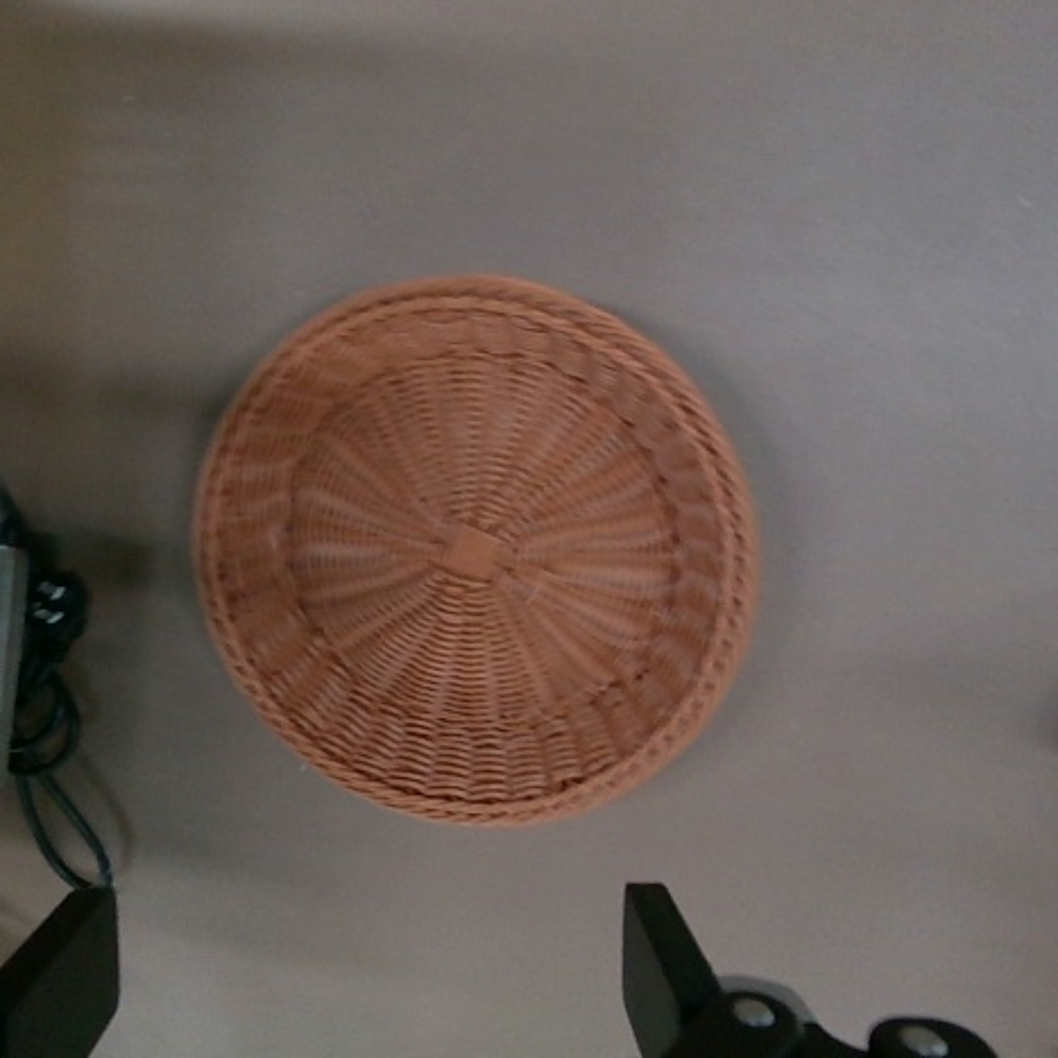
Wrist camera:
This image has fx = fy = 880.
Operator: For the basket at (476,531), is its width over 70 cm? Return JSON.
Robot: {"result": false}
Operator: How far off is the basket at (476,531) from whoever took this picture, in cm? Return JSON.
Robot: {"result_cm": 49.6}
